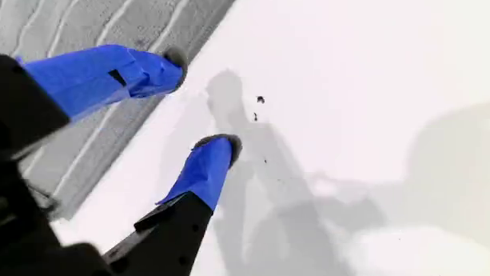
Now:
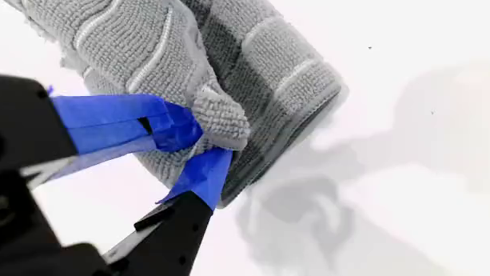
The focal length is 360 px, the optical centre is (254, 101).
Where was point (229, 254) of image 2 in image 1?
out of view
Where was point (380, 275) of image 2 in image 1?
out of view
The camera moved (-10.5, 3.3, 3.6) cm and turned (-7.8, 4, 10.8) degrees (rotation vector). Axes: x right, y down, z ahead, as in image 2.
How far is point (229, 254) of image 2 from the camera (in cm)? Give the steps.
Match in image 1: out of view, so can't triangulate
Depth by eye ≈ 19.4 cm
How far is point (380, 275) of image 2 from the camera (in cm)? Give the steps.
Match in image 1: out of view, so can't triangulate
Depth by eye ≈ 16.8 cm
